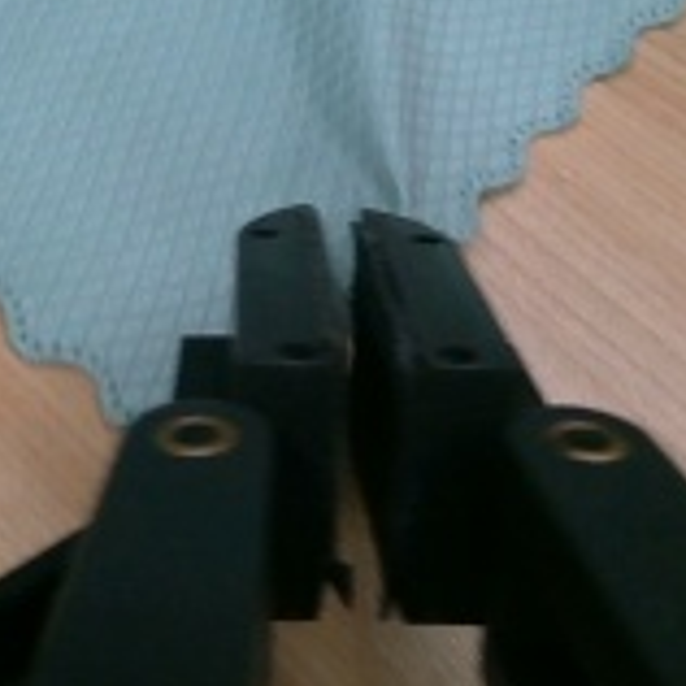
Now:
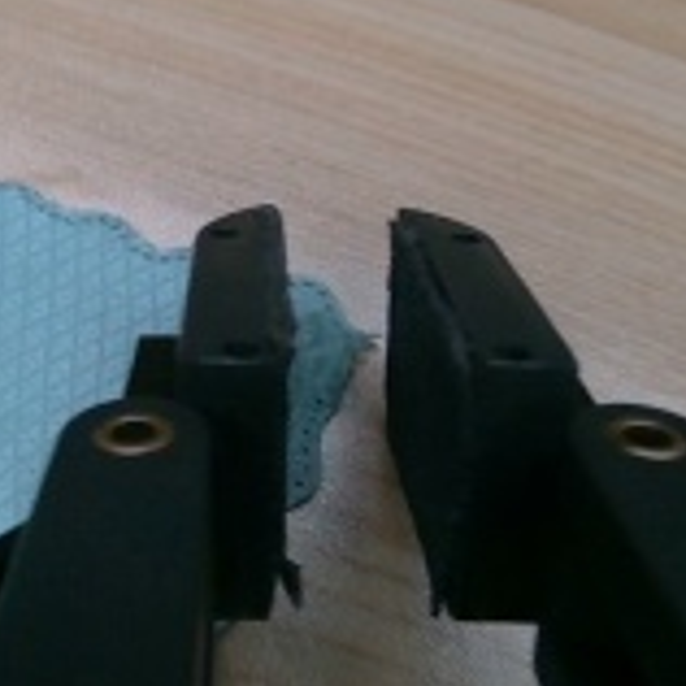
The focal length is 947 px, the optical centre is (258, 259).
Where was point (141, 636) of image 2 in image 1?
on the gripper
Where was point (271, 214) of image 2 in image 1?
on the gripper
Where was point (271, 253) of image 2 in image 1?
on the gripper
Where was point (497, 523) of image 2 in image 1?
on the gripper
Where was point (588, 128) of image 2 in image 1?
out of view
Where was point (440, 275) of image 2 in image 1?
on the gripper
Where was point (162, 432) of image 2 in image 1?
on the gripper
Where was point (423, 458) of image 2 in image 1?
on the gripper
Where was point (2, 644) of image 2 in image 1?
on the gripper
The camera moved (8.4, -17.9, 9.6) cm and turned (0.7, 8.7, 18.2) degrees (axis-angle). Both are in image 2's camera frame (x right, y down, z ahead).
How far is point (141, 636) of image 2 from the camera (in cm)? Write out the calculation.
Same point in image 1: it moves with the camera, so can't triangulate
Estimated depth ≈ 5.2 cm
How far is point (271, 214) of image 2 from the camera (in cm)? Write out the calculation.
Same point in image 1: it moves with the camera, so can't triangulate
Estimated depth ≈ 9.9 cm
